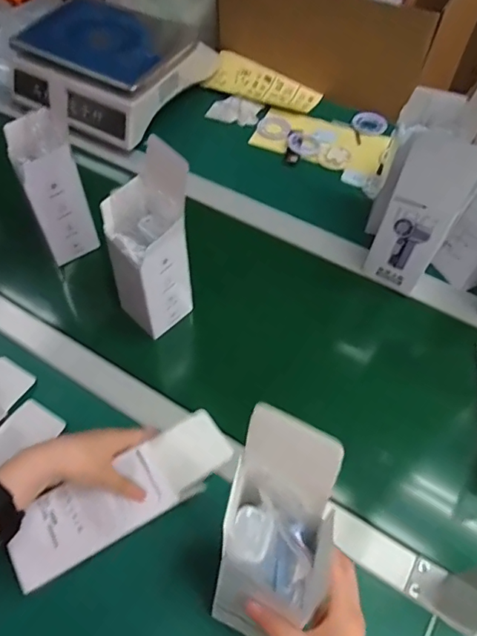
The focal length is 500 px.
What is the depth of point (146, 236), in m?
0.560
